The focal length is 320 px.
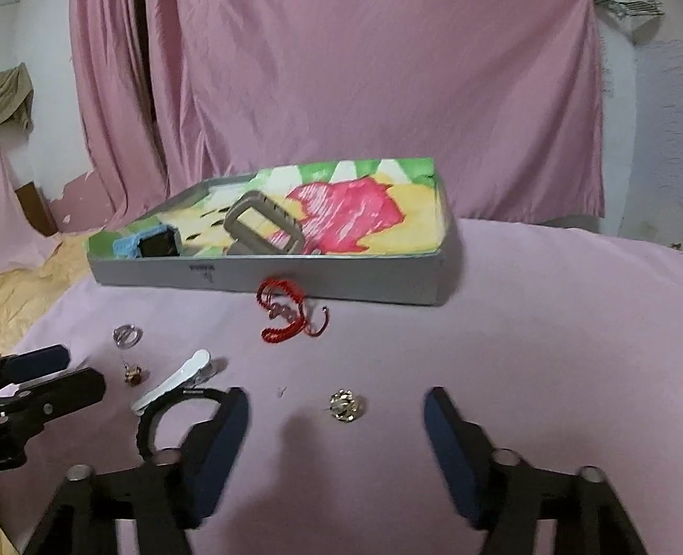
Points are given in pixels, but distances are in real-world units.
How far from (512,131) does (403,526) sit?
3.462ft

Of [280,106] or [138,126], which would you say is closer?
[280,106]

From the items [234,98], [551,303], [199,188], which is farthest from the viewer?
[234,98]

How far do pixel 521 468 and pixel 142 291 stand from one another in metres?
0.295

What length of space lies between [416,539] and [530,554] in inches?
2.57

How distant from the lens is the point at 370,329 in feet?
0.613

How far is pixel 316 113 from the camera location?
3.046ft

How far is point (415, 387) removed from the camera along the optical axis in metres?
0.148

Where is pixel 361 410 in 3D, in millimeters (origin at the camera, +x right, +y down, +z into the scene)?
(9, 61, 140)

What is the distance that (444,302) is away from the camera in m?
0.202

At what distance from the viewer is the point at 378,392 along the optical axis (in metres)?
0.148

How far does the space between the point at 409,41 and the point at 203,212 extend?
33.07 inches

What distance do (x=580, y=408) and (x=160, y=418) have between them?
21.7 cm

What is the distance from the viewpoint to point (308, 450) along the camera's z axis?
0.124 metres

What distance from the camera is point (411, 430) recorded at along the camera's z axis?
12.8cm

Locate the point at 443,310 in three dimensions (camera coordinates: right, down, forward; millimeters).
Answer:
(64, 20, 196)

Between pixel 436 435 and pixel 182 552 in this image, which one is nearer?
pixel 182 552

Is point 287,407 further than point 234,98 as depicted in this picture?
No

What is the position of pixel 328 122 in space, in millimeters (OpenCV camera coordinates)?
(-39, -490, 939)

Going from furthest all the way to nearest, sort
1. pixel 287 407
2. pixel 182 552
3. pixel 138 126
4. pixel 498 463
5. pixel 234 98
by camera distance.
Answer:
pixel 138 126 > pixel 234 98 > pixel 287 407 > pixel 498 463 > pixel 182 552

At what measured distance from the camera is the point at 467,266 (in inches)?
9.34

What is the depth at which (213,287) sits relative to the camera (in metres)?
0.232

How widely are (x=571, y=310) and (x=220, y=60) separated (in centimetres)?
114.7
